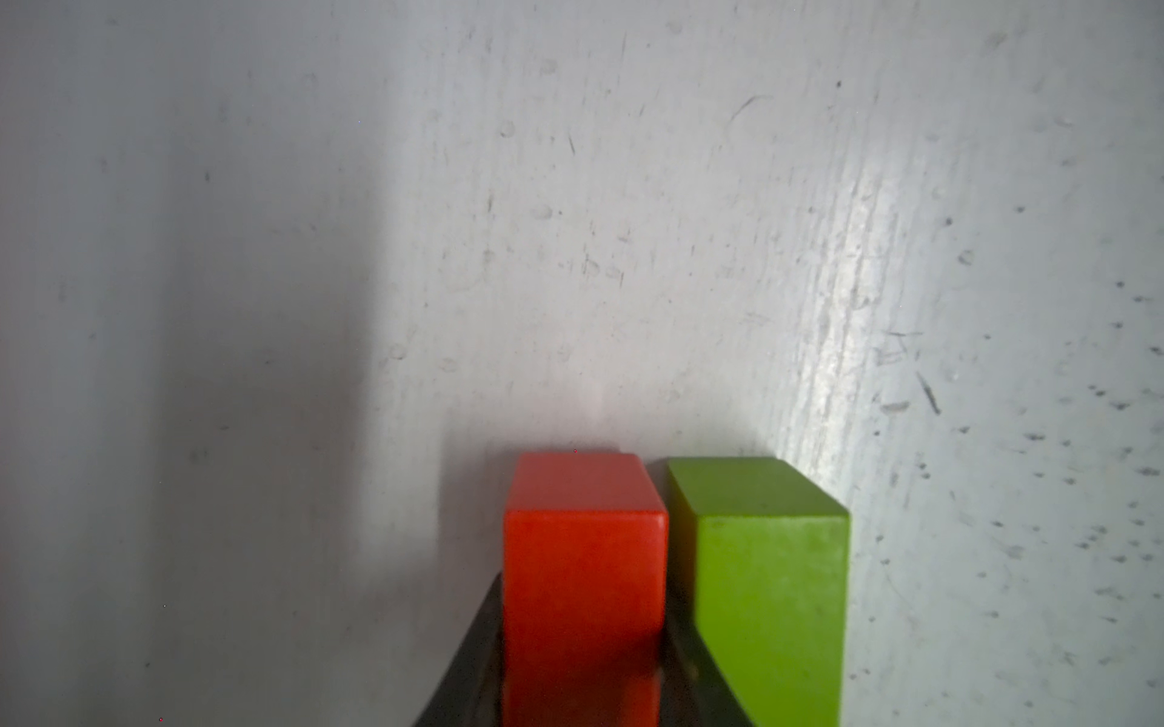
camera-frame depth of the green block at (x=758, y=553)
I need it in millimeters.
77 millimeters.
